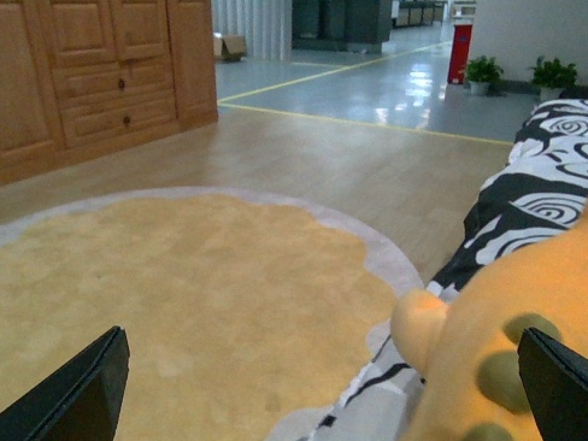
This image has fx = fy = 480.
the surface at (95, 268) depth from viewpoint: 1.48 meters
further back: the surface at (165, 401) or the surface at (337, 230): the surface at (337, 230)
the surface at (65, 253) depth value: 1.57 meters
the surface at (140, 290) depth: 1.36 meters
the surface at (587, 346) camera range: 0.19 meters
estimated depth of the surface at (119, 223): 1.79 meters
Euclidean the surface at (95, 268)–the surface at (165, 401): 0.66 meters
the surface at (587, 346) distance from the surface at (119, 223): 1.78 meters
